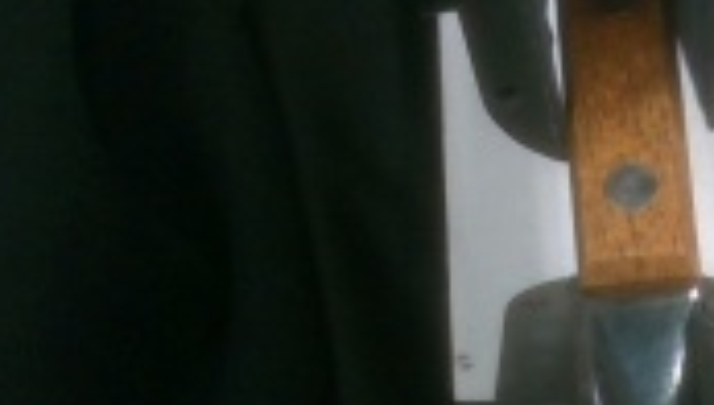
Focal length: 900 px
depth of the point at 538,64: 3.9 inches.
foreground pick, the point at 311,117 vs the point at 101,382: The point at 101,382.
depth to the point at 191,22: 9.4 inches.
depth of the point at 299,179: 8.5 inches.
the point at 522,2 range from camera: 3.7 inches.
